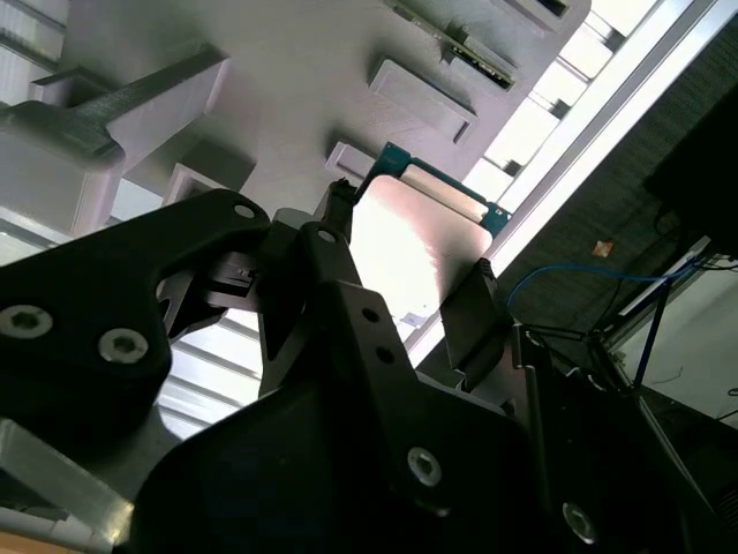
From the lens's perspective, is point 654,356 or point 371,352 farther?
point 654,356

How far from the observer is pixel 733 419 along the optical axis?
1.432 meters

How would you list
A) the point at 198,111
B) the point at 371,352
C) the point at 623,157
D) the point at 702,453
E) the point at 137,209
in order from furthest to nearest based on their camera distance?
the point at 702,453 → the point at 623,157 → the point at 137,209 → the point at 198,111 → the point at 371,352

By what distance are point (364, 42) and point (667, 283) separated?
1.060m

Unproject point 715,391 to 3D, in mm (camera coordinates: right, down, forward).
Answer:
(1055, 355, 1369)

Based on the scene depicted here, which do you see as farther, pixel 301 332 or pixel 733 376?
pixel 733 376

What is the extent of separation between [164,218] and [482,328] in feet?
0.296

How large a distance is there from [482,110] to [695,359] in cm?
140.6

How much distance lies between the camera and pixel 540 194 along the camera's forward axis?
10.93 inches

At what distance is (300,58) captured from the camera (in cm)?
23.1

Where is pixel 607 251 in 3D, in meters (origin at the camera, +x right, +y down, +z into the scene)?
(0.664, -0.066, 1.259)

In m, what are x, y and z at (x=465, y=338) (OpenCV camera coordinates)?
(0.030, 0.020, 0.141)

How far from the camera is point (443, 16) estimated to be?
8.67 inches

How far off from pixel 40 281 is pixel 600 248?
137.5cm

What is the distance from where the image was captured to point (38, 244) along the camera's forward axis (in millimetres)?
301

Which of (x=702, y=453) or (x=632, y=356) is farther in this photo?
(x=702, y=453)

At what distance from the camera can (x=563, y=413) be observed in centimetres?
9.2

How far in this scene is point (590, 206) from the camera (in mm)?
1187

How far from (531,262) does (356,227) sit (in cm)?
122.7

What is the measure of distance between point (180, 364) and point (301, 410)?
0.323 metres

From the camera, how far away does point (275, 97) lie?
242mm

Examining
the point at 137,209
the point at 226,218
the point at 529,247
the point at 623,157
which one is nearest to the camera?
the point at 226,218

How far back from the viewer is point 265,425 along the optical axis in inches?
2.66
